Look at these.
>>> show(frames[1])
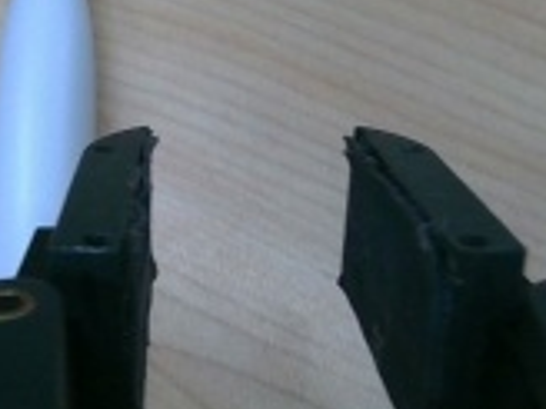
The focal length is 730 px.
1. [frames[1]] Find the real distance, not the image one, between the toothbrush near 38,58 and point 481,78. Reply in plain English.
From the toothbrush near 38,58 to point 481,78 it is 0.108 metres.
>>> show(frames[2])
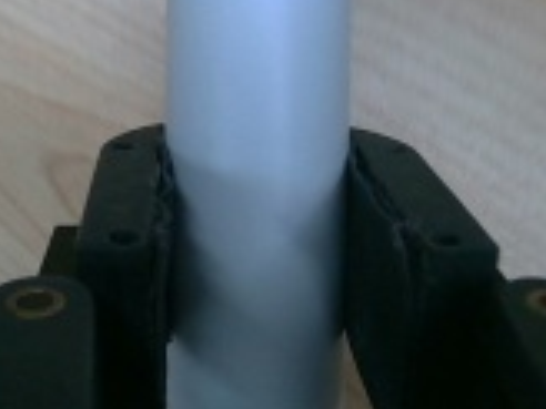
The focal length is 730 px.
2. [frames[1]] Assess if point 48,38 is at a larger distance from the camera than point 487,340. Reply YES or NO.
YES
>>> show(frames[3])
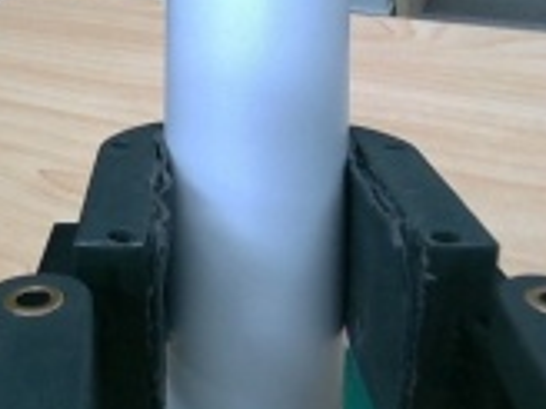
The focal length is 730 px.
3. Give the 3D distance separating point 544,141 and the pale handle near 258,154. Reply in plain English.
Between point 544,141 and the pale handle near 258,154, the distance is 0.270 metres.
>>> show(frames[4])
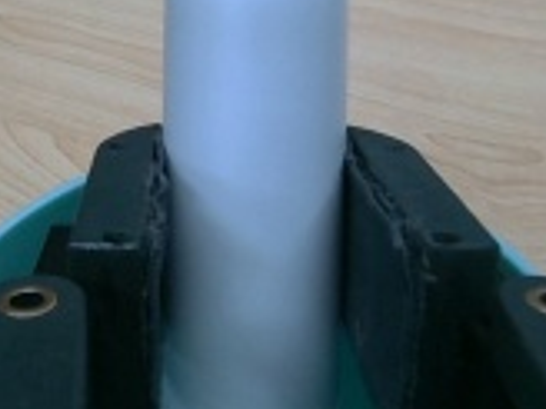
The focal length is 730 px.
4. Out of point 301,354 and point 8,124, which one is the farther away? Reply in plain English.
Out of point 301,354 and point 8,124, the one further from the camera is point 8,124.
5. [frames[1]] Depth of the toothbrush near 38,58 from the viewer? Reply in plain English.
Measured from the camera, the toothbrush near 38,58 is 0.156 metres away.
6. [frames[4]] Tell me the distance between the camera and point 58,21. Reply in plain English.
The distance between the camera and point 58,21 comes out to 0.302 metres.
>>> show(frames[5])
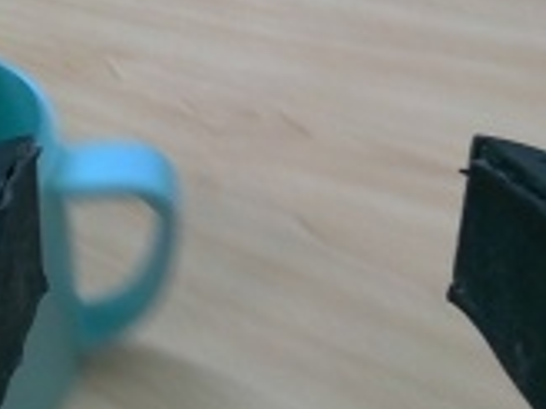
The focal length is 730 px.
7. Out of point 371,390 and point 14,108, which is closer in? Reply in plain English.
For point 371,390 versus point 14,108, closer to the camera is point 14,108.
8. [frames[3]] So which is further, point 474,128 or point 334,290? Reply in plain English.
For point 474,128 versus point 334,290, the deeper object is point 474,128.
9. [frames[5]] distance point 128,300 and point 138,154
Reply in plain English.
A string stretched from point 128,300 to point 138,154 would measure 0.058 metres.
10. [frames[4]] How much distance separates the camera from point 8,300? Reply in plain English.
The camera depth at point 8,300 is 0.068 metres.
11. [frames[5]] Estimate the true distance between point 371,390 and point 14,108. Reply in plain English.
The segment joining point 371,390 and point 14,108 has a length of 0.142 metres.
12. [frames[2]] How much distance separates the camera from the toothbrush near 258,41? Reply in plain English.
The toothbrush near 258,41 lies at roughly 0.087 metres from the camera.
